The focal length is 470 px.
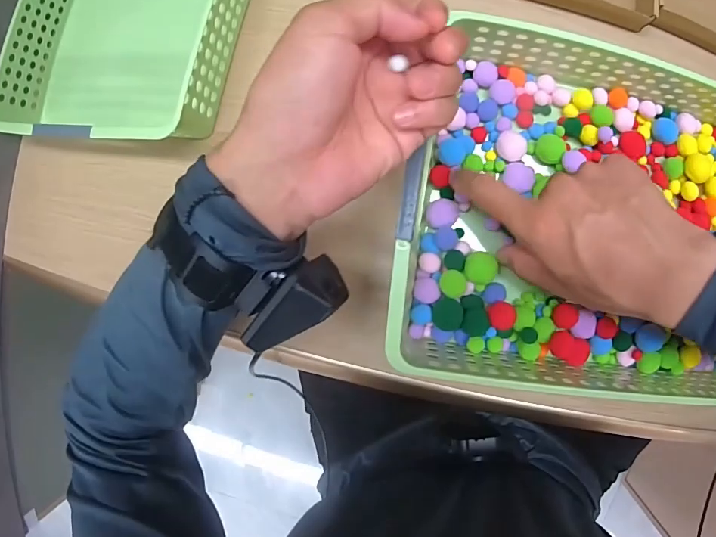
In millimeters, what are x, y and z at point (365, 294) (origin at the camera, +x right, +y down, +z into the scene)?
(6, 22, 393)

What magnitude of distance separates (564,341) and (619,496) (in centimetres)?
107.1

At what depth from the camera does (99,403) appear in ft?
0.848

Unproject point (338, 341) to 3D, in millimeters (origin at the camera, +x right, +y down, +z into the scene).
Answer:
(-18, 63, 404)

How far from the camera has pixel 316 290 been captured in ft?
0.760

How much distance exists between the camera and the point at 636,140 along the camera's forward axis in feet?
1.095

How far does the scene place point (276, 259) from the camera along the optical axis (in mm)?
222

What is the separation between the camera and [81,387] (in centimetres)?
26.0

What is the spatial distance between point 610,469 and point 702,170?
43.0 centimetres

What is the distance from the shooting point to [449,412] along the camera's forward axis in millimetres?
493

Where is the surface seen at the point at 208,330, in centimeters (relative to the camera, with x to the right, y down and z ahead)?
(-8.4, 3.4, 25.0)

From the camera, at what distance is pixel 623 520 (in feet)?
3.276

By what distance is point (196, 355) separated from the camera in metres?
0.255

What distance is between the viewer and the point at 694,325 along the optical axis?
205 millimetres
